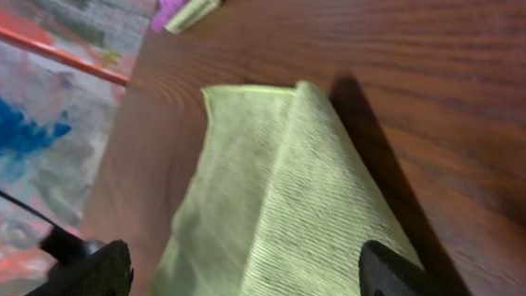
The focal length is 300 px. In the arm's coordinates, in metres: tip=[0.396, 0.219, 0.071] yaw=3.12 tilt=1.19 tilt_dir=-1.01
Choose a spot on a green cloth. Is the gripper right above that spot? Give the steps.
Green cloth: pixel (283, 211)
Spot straight below the gripper: (384, 276)
Offset right in the image ≈ -0.037 m
Offset up in the image ≈ 0.033 m
Image right, in the arm's axes = (cos(yaw), sin(yaw)) = (cos(3.12), sin(3.12)) = (-1.000, 0.022)
Image up, in the arm's axes = (-sin(yaw), cos(yaw)) = (-0.022, -1.000)
Move = offset right × image right + offset up × image up = -0.037 × (-1.000, 0.022) + 0.033 × (-0.022, -1.000) = (0.036, -0.034) m
Goal = tip + move = (0.396, 0.219) + (0.036, -0.034) = (0.432, 0.185) m
Distance to move = √(0.036² + (-0.034)²) = 0.050 m
Lined up (within 0.02 m)? 0.050 ≥ 0.02, so no
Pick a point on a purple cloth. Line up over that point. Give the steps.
Purple cloth: pixel (174, 0)
Spot straight below the gripper: (384, 276)
Offset right in the image ≈ -0.222 m
Offset up in the image ≈ 0.388 m
Image right, in the arm's axes = (cos(yaw), sin(yaw)) = (cos(3.12), sin(3.12)) = (-1.000, 0.022)
Image up, in the arm's axes = (-sin(yaw), cos(yaw)) = (-0.022, -1.000)
Move = offset right × image right + offset up × image up = -0.222 × (-1.000, 0.022) + 0.388 × (-0.022, -1.000) = (0.213, -0.393) m
Goal = tip + move = (0.396, 0.219) + (0.213, -0.393) = (0.609, -0.174) m
Distance to move = √(0.213² + (-0.393)²) = 0.447 m
Lined up already (within 0.02 m)? 0.447 ≥ 0.02, so no
